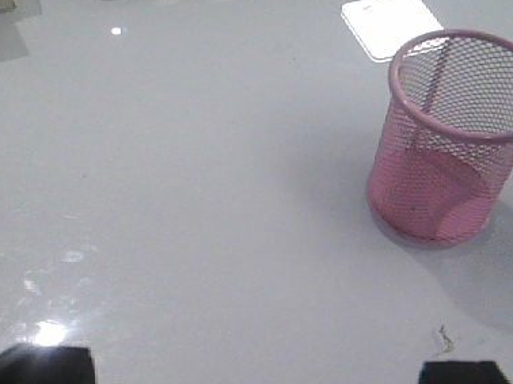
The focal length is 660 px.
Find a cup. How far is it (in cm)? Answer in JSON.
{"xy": [471, 95], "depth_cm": 40.1}
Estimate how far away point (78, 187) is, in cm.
43.0
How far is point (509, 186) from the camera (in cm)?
44.2
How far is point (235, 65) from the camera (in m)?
0.51
